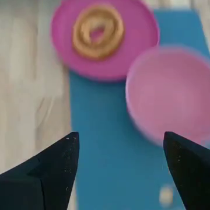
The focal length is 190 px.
Measured from the fingertips, the bowl seen at (177, 96) is 239mm away.
The forward offset of the plate seen at (136, 35) from the gripper's fingertips along the gripper's axis is 283mm.
To bring the tool in line with the plate seen at (136, 35), nudge it right.
In the camera picture, the jaws need to travel toward the plate seen at (136, 35) by going up.
